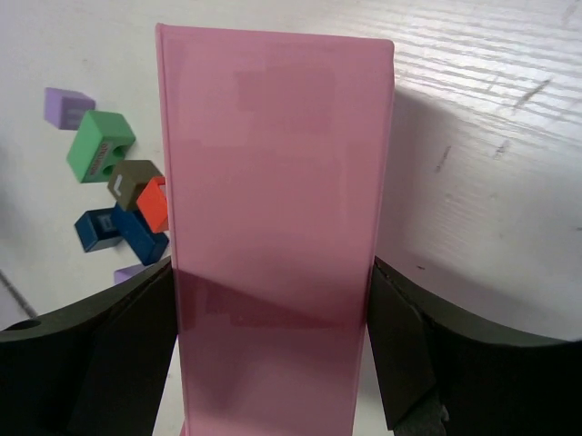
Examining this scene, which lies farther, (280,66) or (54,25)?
(54,25)

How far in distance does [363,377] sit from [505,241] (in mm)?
113

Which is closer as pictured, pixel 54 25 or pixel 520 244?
pixel 520 244

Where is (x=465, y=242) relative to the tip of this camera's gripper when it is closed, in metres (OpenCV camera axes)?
(0.090, -0.007, 0.022)

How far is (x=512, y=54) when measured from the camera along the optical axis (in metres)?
0.150

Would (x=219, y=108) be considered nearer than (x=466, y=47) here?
Yes

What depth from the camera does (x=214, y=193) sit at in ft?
0.394

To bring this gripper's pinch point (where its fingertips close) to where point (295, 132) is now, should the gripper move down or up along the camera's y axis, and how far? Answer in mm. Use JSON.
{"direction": "up", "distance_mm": 46}

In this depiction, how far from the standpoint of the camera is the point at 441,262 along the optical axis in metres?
0.178

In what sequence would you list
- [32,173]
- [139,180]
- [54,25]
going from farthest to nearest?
1. [32,173]
2. [54,25]
3. [139,180]

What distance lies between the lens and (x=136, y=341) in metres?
0.099

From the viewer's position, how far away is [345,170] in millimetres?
117

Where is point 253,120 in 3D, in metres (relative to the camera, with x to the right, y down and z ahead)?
(-0.012, -0.033, 0.113)

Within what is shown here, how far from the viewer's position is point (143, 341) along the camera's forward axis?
0.339 ft

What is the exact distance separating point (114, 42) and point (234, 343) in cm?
28.7

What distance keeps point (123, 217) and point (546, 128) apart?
29.8 cm

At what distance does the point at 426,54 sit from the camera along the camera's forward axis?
0.168 metres

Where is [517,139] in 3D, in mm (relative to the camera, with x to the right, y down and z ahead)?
(99, -37, 153)

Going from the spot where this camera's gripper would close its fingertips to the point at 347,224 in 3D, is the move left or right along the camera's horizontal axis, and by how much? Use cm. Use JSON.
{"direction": "right", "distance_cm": 2.6}

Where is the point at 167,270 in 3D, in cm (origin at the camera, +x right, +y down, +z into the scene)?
(-4.3, 1.6, 12.5)

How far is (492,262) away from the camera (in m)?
0.166

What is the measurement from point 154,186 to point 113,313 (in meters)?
0.180

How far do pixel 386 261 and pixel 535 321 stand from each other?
2.85 inches

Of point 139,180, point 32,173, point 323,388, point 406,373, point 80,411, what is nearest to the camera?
point 80,411

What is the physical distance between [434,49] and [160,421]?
0.385 metres

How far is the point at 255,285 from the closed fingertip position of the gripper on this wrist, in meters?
0.021

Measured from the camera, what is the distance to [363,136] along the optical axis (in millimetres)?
114
